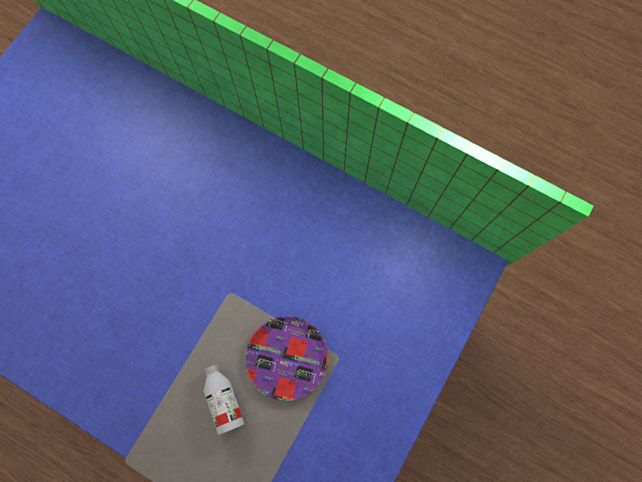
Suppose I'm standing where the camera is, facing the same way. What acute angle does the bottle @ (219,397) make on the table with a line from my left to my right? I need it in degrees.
69
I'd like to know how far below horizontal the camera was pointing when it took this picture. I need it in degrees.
76
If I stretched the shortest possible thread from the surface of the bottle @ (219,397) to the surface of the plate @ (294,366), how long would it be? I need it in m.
0.040
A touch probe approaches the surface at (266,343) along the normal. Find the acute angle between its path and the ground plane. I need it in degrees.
89
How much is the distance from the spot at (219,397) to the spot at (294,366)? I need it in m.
0.169
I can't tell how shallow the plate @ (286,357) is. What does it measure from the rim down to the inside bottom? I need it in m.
0.014
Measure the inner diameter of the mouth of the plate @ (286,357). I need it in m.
0.170
